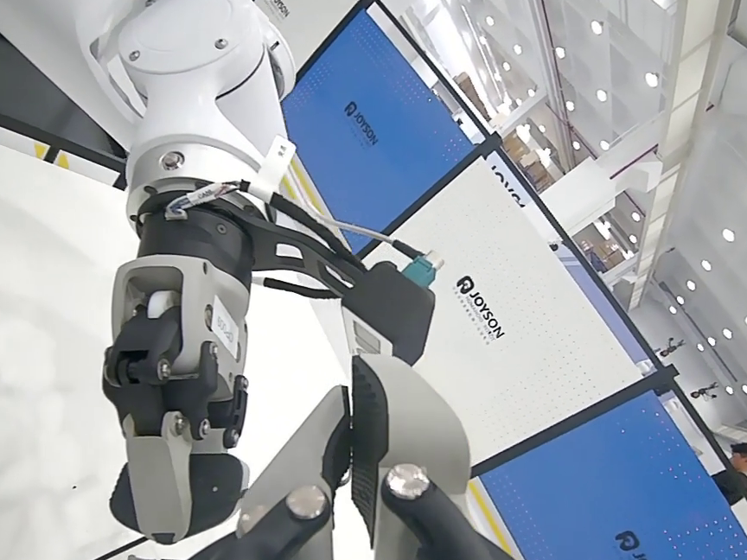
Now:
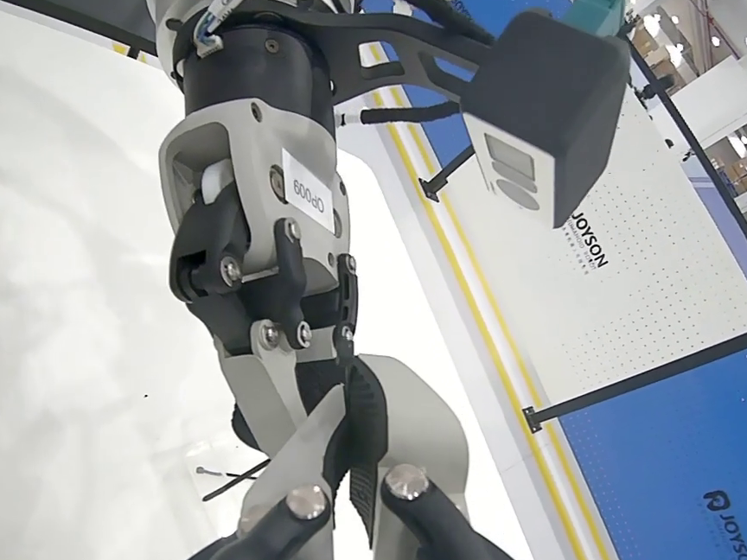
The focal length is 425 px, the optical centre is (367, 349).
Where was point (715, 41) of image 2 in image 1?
[576, 145]
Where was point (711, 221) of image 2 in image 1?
[584, 296]
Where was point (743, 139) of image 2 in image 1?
[606, 224]
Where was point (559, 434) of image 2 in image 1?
[482, 491]
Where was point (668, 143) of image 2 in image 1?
[542, 233]
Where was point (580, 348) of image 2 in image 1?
[491, 411]
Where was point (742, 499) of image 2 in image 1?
[648, 537]
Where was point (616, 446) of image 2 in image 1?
[533, 501]
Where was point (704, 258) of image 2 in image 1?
[582, 325]
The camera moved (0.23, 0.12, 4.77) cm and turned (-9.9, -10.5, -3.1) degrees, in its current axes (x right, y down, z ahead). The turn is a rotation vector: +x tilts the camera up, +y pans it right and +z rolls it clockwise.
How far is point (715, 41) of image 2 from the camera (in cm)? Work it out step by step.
In image 1: (576, 145)
Lens distortion: too large to triangulate
Depth by eye ≈ 370.2 cm
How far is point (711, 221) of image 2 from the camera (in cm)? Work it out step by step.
In image 1: (584, 296)
Lens distortion: too large to triangulate
Depth by eye ≈ 129.3 cm
